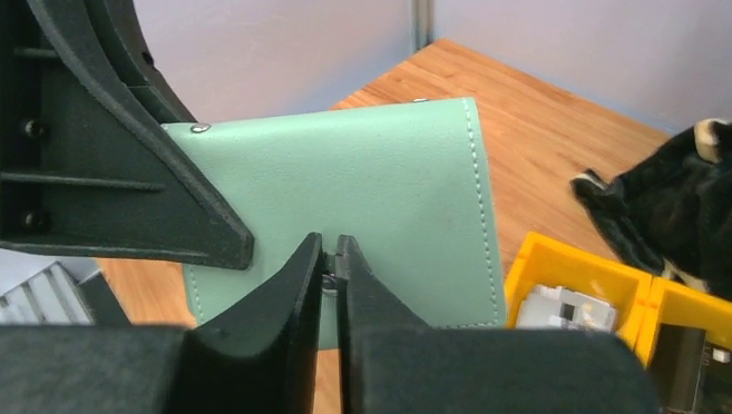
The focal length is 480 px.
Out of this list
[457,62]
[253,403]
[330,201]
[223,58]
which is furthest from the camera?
[457,62]

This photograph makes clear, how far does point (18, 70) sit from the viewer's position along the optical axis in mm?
139

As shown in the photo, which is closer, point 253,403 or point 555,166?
point 253,403

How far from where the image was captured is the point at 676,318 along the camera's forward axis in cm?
46.6

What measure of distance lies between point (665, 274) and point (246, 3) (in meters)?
0.608

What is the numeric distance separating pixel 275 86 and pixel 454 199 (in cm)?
65.1

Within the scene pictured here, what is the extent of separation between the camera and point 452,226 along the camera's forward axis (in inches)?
5.53

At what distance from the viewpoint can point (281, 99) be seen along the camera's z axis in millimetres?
762

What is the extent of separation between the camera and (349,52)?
811 mm

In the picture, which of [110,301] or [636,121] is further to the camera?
[636,121]

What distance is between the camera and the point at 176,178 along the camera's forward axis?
15.0cm

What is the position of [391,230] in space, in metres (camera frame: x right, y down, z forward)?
(0.008, 0.007, 0.144)

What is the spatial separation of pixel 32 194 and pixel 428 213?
0.126 metres

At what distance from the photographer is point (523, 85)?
78.3cm

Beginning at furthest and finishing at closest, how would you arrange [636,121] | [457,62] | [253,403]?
[457,62] → [636,121] → [253,403]

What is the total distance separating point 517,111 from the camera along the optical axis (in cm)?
74.2

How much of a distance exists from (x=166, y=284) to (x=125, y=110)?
508 mm

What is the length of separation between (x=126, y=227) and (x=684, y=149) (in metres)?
0.553

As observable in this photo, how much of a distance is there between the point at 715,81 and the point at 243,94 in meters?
0.632

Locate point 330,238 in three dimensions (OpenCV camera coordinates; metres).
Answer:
(-0.011, 0.010, 0.149)

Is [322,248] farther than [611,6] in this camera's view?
No

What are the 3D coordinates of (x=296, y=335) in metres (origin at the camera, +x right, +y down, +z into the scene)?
(-0.014, 0.026, 0.096)

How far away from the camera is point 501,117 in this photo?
0.738 meters
